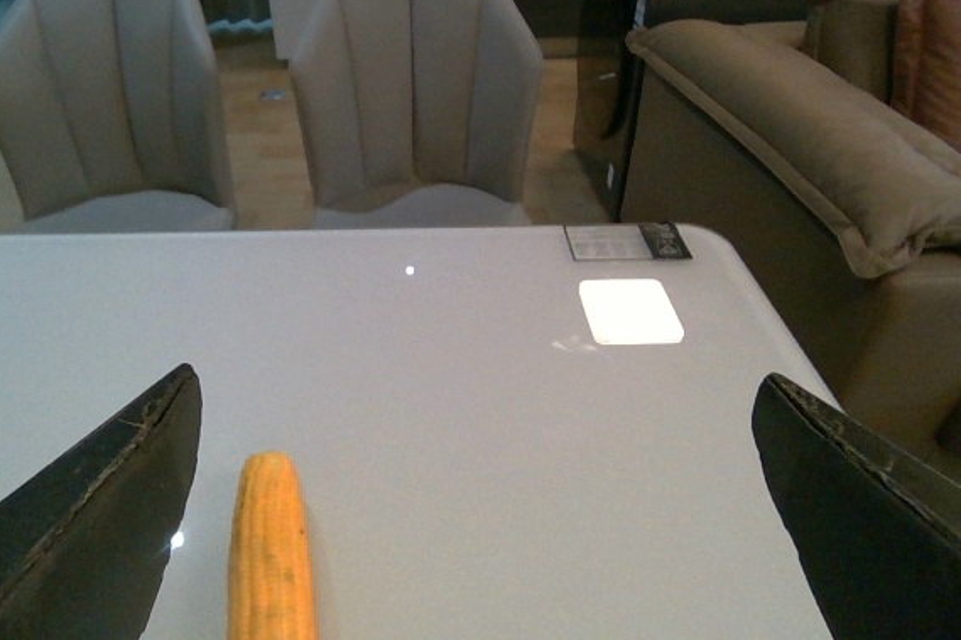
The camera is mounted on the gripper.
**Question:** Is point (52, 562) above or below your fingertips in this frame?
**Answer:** below

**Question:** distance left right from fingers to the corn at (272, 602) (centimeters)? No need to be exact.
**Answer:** 9cm left

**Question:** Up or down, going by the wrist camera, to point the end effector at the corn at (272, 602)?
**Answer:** down

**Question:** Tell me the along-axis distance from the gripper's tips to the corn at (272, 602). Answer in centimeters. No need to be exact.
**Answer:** 14cm

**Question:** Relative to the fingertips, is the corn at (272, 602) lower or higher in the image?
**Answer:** lower

